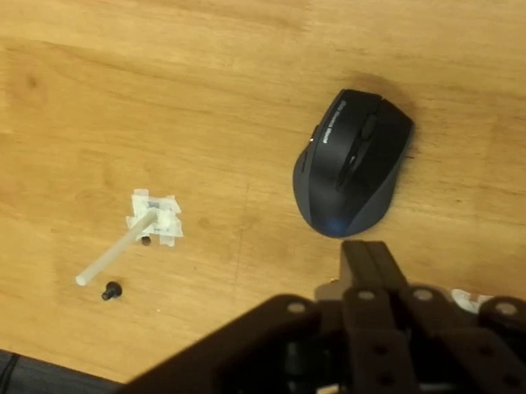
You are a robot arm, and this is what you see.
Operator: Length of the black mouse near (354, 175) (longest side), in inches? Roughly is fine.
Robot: 4
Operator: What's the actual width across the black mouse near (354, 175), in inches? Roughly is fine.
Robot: 3
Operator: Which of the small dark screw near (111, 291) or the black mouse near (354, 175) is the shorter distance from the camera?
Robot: black mouse
